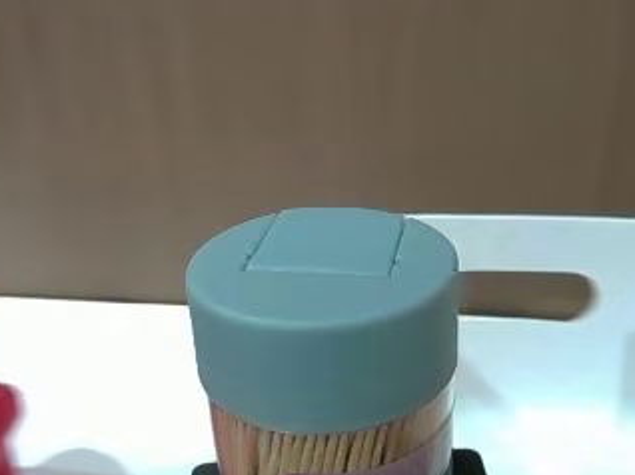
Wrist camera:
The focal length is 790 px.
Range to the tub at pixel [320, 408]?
Approximately 11.8 cm
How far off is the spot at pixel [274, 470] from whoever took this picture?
Approximately 12.7 cm
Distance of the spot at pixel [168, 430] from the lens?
Approximately 42.0 cm
